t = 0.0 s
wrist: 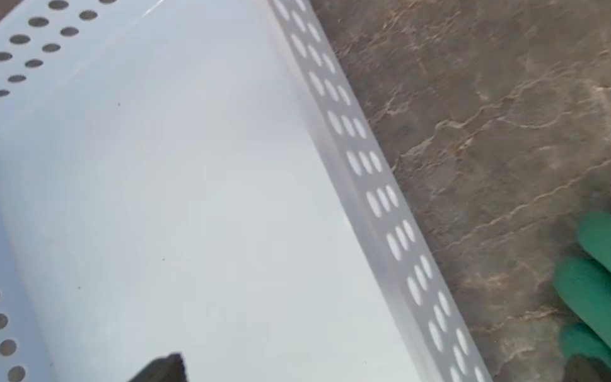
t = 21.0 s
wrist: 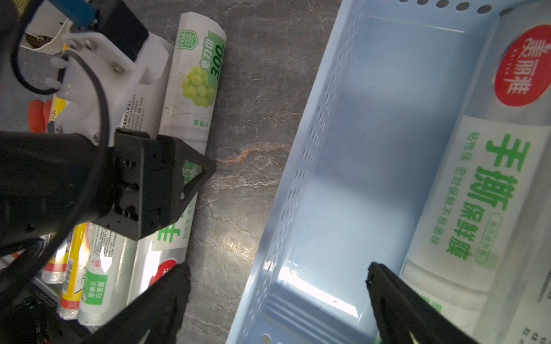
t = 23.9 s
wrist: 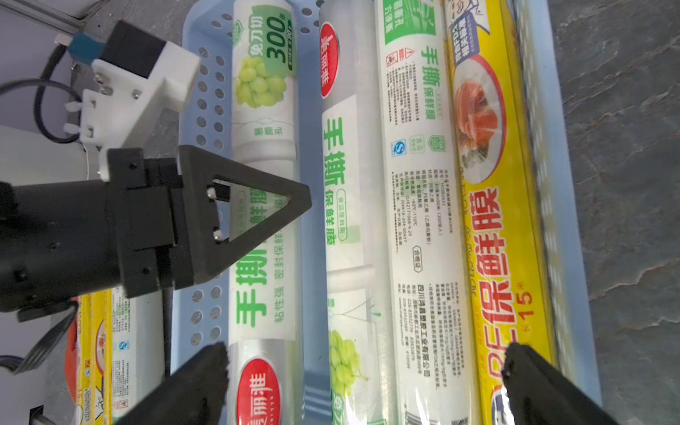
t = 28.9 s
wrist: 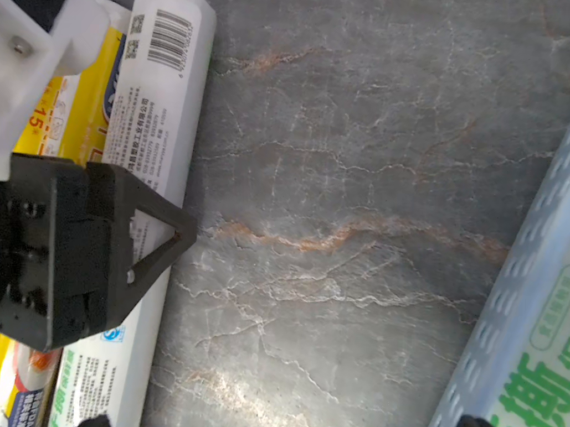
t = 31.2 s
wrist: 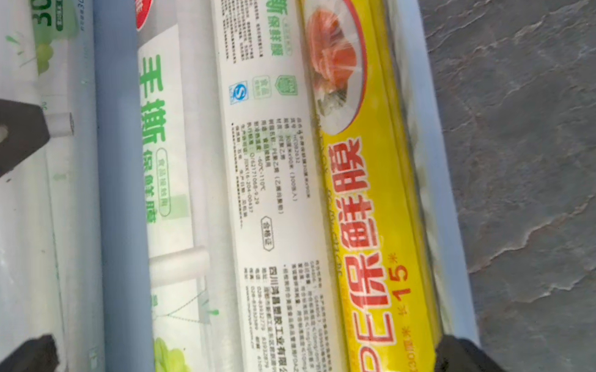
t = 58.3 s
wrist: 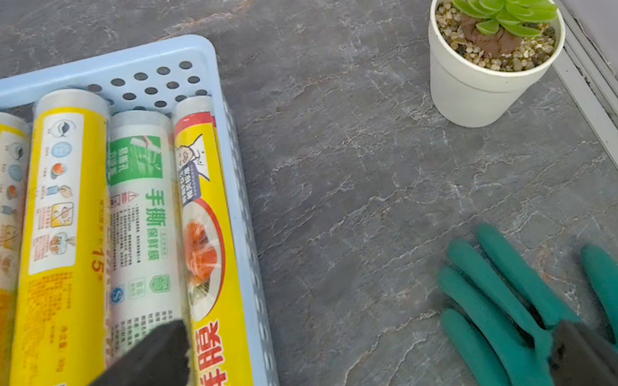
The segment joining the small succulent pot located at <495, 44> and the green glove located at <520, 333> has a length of one hundred seventy-seven millimetres.
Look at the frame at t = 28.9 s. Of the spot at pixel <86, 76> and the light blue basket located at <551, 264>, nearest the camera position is the light blue basket located at <551, 264>.
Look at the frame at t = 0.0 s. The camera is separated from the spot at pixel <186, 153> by two hundred thirty-six millimetres.
